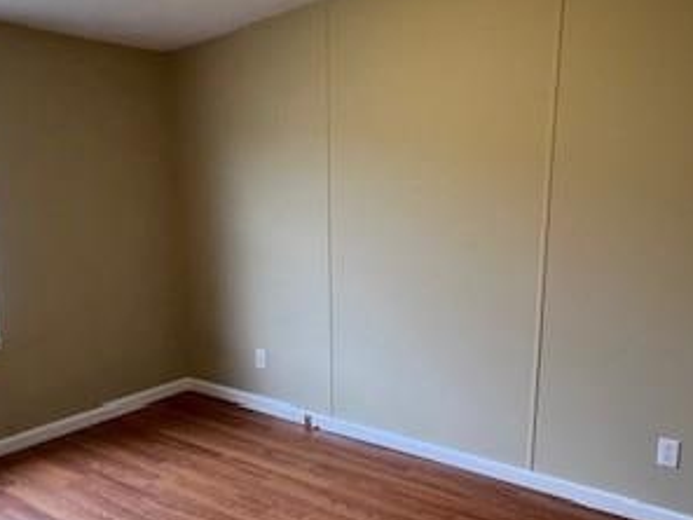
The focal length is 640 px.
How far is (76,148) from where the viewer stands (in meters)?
3.65

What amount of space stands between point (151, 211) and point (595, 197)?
2.65m

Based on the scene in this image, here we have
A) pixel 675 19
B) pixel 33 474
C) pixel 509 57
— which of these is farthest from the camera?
pixel 33 474

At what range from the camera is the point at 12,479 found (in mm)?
3147

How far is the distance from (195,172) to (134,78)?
593 millimetres

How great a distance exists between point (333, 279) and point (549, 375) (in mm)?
1259

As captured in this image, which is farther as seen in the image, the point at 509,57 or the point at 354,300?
the point at 354,300

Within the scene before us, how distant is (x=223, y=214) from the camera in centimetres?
392

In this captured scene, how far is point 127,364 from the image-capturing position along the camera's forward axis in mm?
4008

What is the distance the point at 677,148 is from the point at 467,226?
3.07 feet

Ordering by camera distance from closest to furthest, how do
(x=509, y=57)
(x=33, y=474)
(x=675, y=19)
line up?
1. (x=675, y=19)
2. (x=509, y=57)
3. (x=33, y=474)

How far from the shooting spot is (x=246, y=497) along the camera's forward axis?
9.43ft

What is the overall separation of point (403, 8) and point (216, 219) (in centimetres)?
168

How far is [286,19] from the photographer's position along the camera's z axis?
11.2 feet

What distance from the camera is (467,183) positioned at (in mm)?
2866

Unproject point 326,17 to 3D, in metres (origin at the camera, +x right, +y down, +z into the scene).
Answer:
(-0.07, -1.16, 3.26)

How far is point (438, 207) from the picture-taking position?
9.73 ft

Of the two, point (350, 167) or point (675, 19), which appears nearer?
point (675, 19)

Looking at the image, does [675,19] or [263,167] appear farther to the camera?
[263,167]

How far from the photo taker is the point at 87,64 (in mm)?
3669

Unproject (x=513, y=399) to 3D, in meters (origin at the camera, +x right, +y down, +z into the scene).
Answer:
(0.78, 0.65, 2.83)

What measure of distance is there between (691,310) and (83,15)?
3.01m

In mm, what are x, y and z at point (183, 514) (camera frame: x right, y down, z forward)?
(-678, 1093, 2754)
